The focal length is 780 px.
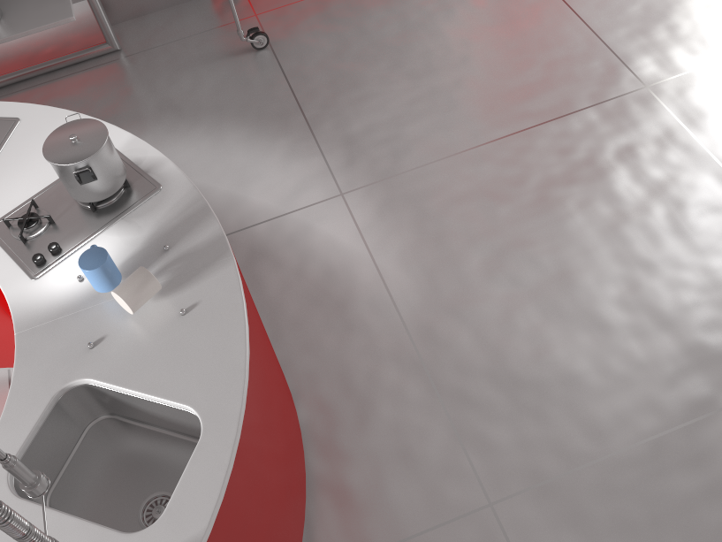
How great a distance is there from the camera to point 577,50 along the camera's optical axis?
150 inches

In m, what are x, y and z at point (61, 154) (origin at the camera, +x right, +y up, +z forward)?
(-0.83, 0.32, 2.18)

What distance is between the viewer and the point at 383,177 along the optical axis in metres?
3.47

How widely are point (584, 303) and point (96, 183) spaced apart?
1781 millimetres

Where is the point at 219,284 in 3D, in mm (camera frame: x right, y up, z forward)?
(-377, -35, 2091)

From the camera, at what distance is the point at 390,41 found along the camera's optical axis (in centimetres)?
404

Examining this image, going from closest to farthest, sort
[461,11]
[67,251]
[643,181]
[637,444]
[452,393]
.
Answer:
1. [67,251]
2. [637,444]
3. [452,393]
4. [643,181]
5. [461,11]

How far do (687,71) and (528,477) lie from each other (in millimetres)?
2147

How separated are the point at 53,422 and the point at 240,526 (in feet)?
1.77

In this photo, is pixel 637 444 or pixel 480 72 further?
pixel 480 72

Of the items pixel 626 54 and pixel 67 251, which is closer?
pixel 67 251

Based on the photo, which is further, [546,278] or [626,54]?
[626,54]

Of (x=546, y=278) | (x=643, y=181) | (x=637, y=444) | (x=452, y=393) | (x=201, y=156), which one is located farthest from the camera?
(x=201, y=156)

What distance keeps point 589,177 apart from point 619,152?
0.20 m

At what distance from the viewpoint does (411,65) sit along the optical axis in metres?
3.90

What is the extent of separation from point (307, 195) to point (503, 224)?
0.86 meters

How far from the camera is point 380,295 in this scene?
3.08 meters

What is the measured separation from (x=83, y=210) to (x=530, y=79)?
2281mm

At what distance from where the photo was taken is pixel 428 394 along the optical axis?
2.80 metres

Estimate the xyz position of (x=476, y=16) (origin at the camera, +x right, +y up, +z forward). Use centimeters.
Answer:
(61, 133, 408)

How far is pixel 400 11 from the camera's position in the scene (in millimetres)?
4184

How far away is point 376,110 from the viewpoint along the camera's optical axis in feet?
12.2

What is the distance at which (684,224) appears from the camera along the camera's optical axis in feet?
10.2
